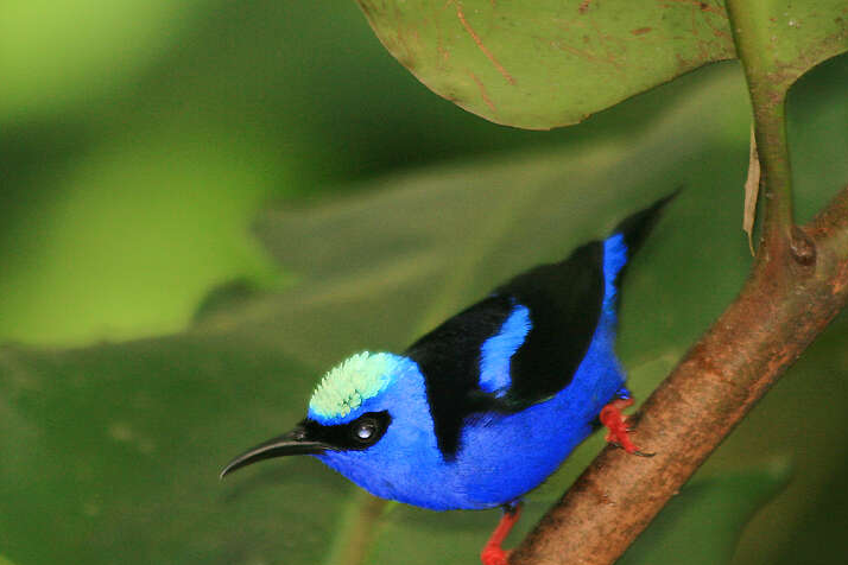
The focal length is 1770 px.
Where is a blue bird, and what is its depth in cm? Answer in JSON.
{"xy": [481, 397], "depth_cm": 38.2}
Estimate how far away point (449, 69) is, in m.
0.314
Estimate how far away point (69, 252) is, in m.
0.457
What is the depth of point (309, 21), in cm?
45.6
